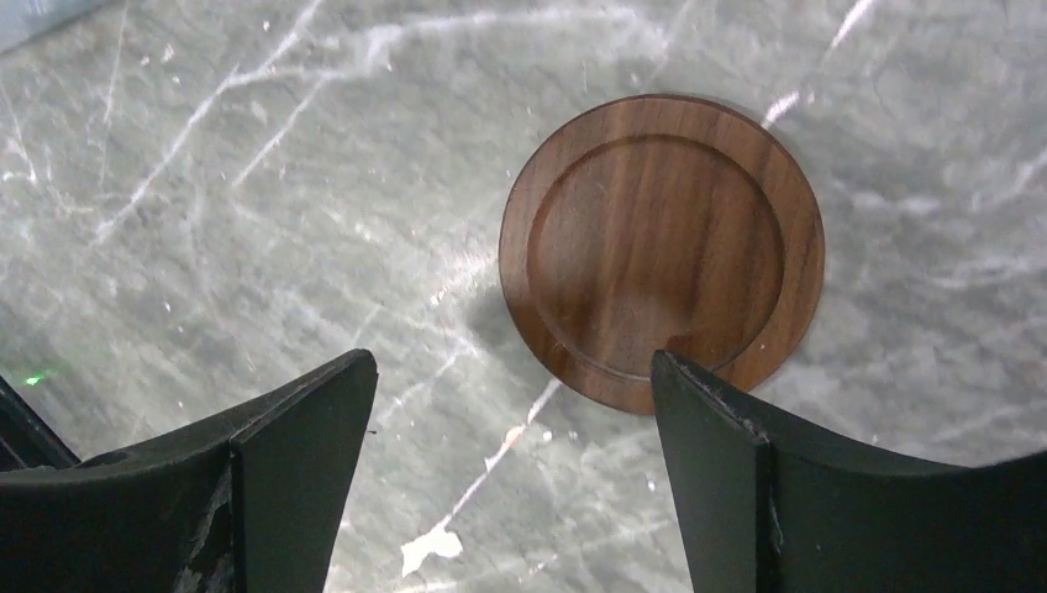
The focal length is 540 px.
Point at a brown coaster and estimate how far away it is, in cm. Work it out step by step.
Pixel: (663, 243)
Edge pixels: (503, 289), (818, 211)
Apparent span = √((818 − 503)² + (289 − 211)²) = 325 px
Actual span ≈ 8.9 cm
Depth = focal length × actual span ÷ apparent span = 540 × 8.9 ÷ 325 = 14.8 cm
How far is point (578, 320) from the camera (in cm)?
16.3
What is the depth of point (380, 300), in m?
0.191
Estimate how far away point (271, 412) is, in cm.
9.7
